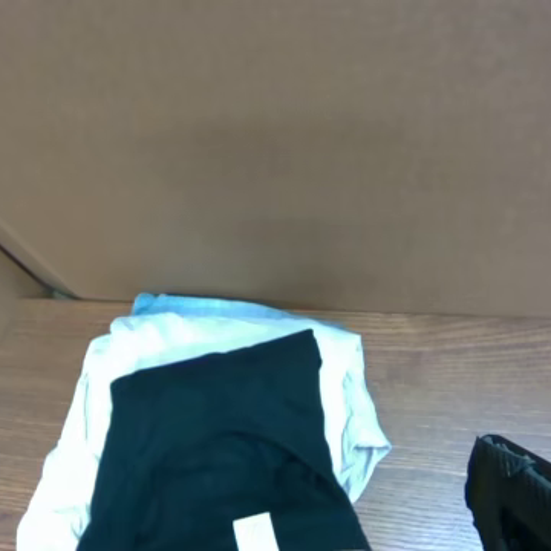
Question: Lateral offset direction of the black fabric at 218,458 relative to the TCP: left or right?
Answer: Left.

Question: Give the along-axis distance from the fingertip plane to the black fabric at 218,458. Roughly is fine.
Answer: Roughly 21 cm.

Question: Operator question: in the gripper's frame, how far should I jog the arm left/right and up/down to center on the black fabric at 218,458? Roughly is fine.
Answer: Left by 1 cm, down by 22 cm.

